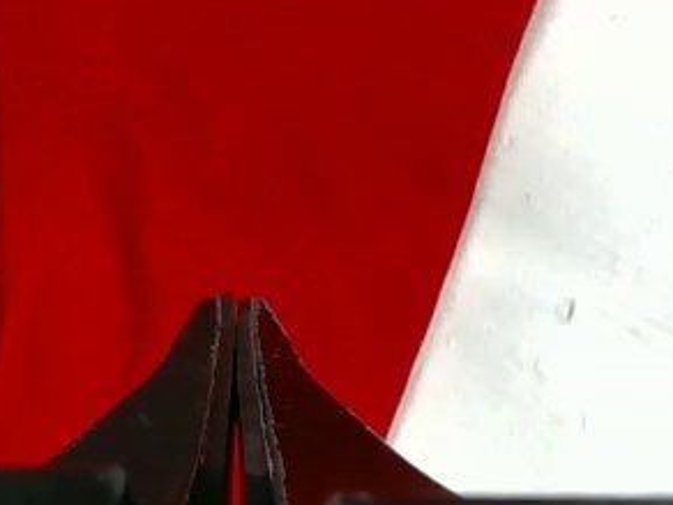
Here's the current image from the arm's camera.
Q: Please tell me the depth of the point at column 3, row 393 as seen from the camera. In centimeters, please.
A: 24.5cm
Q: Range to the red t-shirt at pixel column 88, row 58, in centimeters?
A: 20.6cm
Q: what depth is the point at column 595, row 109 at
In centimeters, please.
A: 19.6cm
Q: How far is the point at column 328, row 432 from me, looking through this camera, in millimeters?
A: 91mm
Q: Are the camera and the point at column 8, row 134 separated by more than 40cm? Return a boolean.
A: False
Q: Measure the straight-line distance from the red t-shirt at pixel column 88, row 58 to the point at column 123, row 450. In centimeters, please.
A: 14.2cm
